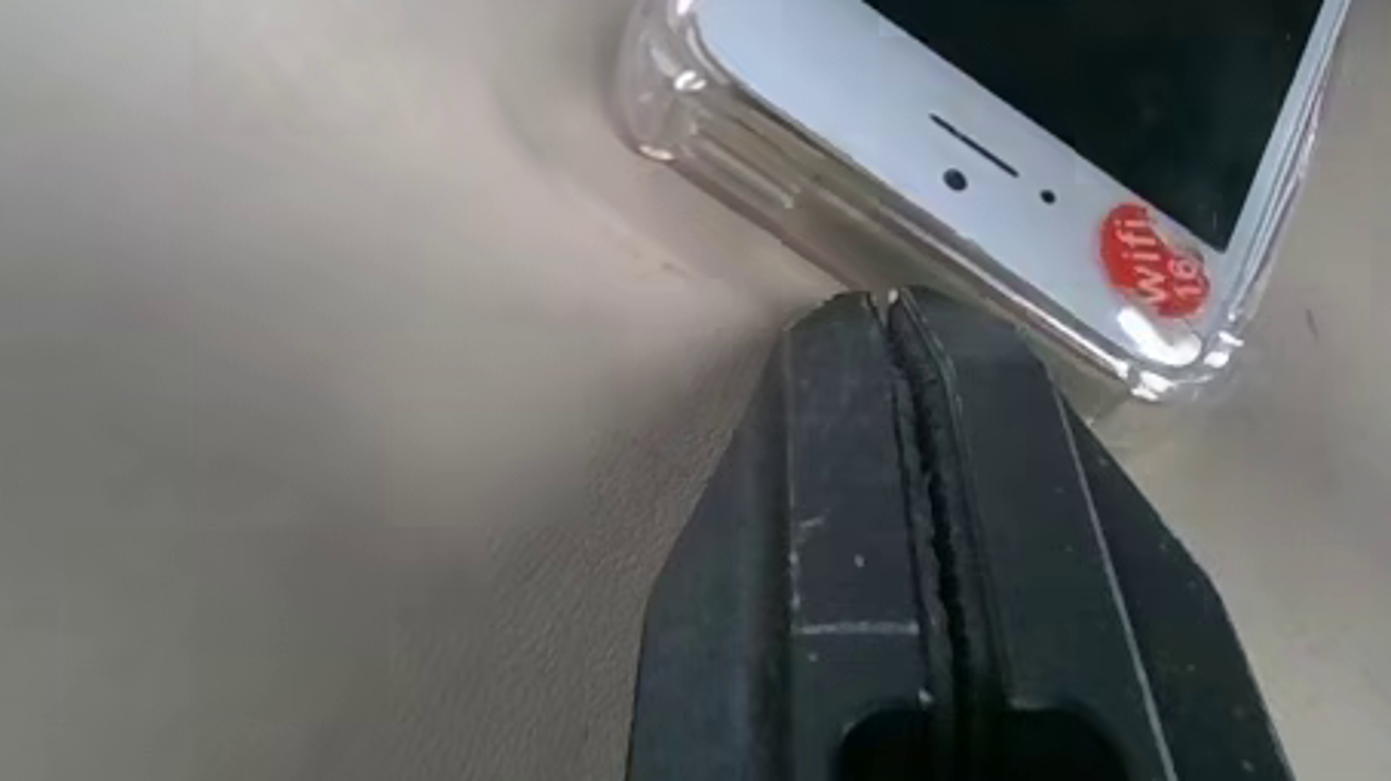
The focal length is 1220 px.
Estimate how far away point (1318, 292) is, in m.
0.121
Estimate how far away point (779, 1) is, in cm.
10.8
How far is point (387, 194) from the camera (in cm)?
9.9
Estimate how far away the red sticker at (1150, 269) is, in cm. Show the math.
Physical size ≈ 1.1 cm
Endpoints: (1104, 220), (1194, 315)
Size in pixels = √((1194 − 1104)² + (315 − 220)²) = 131 px
Depth = focal length × physical size / size in pixels = 1220 × 1.1 / 131 = 10.2 cm
